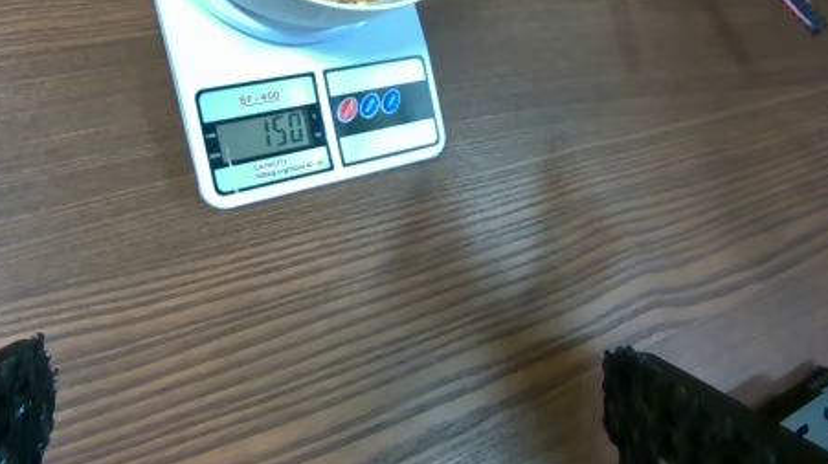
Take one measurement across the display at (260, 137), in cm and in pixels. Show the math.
Real size ~ 4.9 cm
Endpoints: (221, 145), (310, 127)
Size in the image = sqrt((310 - 221)**2 + (145 - 127)**2) = 91 px
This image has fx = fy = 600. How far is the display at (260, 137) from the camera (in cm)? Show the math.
Depth = focal length * real size / size in the image = 600 * 4.9 / 91 = 32.3 cm
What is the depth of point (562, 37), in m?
0.44
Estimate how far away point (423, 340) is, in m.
0.35
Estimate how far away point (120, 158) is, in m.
0.30
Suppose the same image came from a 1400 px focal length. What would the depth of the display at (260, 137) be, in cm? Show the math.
Depth = focal length * real size / size in the image = 1400 * 4.9 / 91 = 75.4 cm
